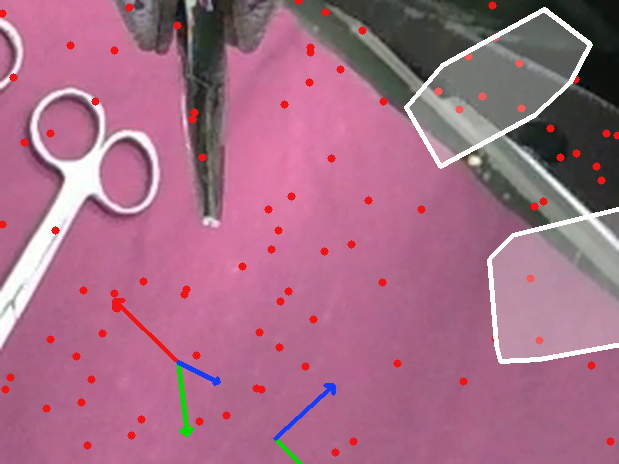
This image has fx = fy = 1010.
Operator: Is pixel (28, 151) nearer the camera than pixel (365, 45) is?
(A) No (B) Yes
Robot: (B)
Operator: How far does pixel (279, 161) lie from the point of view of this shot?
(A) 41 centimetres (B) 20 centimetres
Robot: (A)
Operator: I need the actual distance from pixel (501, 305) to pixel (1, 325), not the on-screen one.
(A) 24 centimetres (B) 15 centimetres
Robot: (A)
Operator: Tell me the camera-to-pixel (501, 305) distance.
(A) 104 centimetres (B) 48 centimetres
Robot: (B)
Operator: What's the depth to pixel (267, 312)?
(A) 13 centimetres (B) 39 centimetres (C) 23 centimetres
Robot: (B)
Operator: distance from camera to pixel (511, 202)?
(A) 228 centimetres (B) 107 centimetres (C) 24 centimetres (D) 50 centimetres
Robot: (D)
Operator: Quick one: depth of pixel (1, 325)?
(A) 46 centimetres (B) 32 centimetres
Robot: (B)
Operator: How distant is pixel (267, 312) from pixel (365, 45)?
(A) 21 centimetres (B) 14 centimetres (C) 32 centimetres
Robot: (B)
